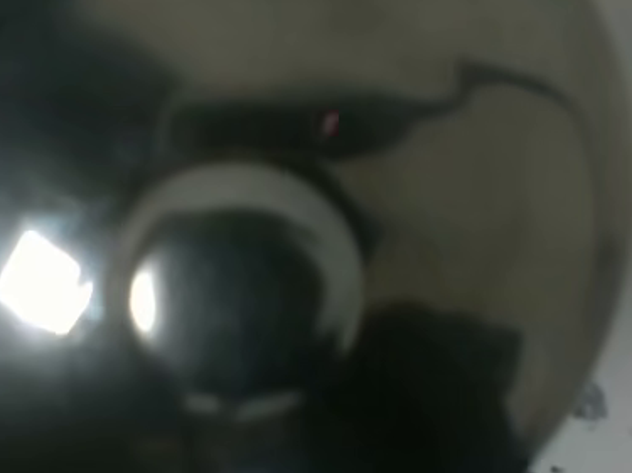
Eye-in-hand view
Operator: depth from camera for the spot at pixel (592, 403)
In centimeters, please. Leave out the unit.
Robot: 19.1
Operator: Depth of the spot at pixel (615, 51) from the viewer, in centimeters? Leave out the unit.
Robot: 18.0
Operator: Tell me the distance between the spot at pixel (615, 51) and the spot at pixel (592, 403). In centimeters, please. Leave out the unit.
Robot: 6.2
Operator: What distance is the spot at pixel (621, 24) from the camera at, in centimeters? Leave out the unit.
Robot: 17.9
Operator: Depth of the spot at pixel (567, 462) from the viewer, in centimeters? Leave out the unit.
Robot: 19.3
Operator: Not the pixel distance, the real one: how far is the spot at pixel (567, 462) from the spot at pixel (621, 24), in centimeters? Leave out the unit.
Robot: 7.8
